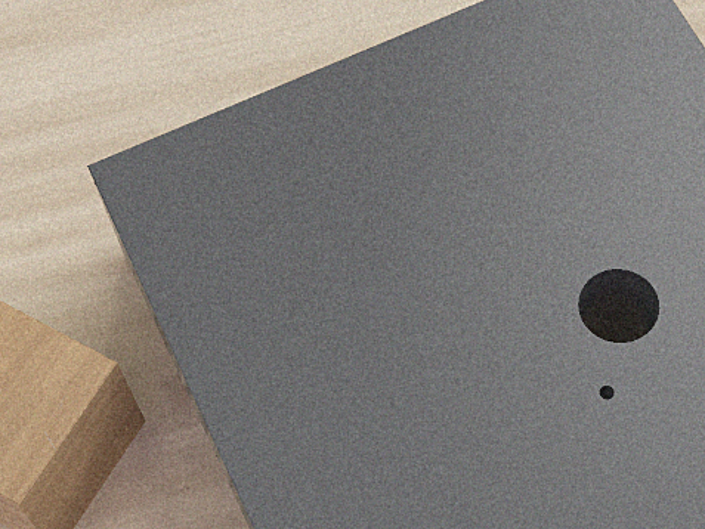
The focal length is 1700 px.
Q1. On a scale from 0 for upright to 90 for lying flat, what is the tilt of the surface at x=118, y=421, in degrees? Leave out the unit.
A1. 0

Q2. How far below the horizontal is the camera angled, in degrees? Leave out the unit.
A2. 64

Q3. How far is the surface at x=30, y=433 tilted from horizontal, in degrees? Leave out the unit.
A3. 0

